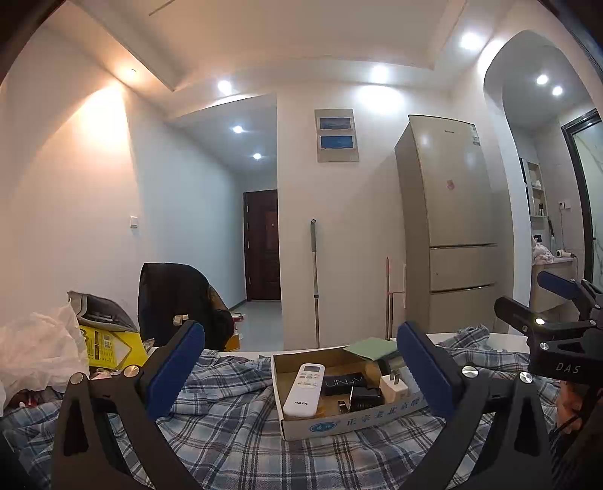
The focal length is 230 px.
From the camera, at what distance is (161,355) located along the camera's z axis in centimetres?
7.6

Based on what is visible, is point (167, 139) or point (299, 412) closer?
point (299, 412)

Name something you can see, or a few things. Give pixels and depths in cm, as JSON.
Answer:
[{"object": "beige refrigerator", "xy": [452, 226], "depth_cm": 110.1}, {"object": "white remote control", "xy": [304, 390], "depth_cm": 27.3}, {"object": "blue plaid cloth", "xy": [234, 434], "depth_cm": 21.6}, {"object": "shallow cardboard box", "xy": [351, 422], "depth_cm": 21.7}, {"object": "mop handle", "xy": [315, 278], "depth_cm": 167.1}, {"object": "white plug adapter", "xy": [393, 386], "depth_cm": 24.8}]

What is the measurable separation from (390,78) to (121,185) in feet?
8.197

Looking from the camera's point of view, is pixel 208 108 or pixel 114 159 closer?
pixel 114 159

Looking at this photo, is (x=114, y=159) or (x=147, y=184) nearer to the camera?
(x=114, y=159)

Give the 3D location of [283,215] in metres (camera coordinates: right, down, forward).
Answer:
(-0.132, -0.294, 1.719)

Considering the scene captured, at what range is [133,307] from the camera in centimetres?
155.4

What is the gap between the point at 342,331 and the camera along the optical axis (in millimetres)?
1638

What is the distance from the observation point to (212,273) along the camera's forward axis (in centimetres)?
313.7

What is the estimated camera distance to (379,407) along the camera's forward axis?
0.222 metres

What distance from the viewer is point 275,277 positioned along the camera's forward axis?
4347 mm

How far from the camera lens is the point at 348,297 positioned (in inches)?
64.73

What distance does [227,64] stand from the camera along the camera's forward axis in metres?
1.415

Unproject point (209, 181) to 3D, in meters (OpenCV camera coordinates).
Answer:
(-1.325, -1.054, 3.044)

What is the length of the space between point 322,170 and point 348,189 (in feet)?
0.808

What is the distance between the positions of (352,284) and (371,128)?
1261 millimetres

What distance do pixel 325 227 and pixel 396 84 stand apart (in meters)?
1.565
